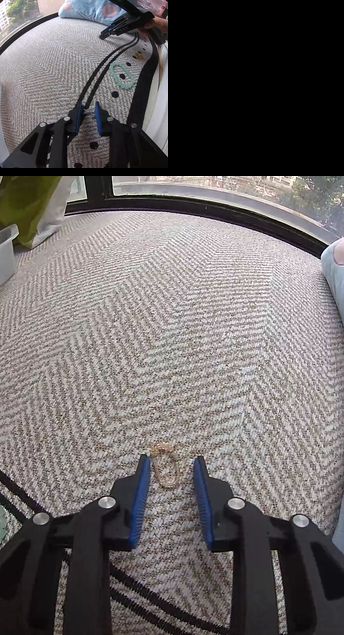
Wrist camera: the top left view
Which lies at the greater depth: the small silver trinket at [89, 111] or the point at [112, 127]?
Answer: The small silver trinket at [89, 111] is further.
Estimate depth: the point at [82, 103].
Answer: Close to 12.9 cm.
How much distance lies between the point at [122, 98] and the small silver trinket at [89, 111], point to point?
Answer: My estimate is 6.4 cm.
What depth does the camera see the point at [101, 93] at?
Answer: 13.7 cm.
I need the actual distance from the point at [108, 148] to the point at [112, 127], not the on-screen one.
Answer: Estimated: 6.8 cm.
